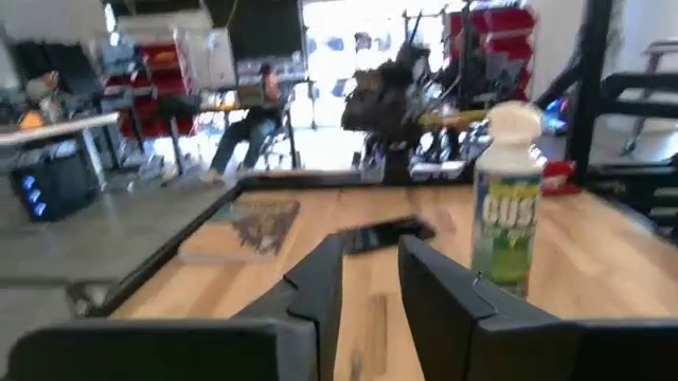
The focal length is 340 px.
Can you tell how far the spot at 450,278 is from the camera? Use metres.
Approximately 0.07 m.
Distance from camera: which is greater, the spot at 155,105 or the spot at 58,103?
The spot at 155,105.
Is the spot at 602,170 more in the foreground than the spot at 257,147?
Yes.
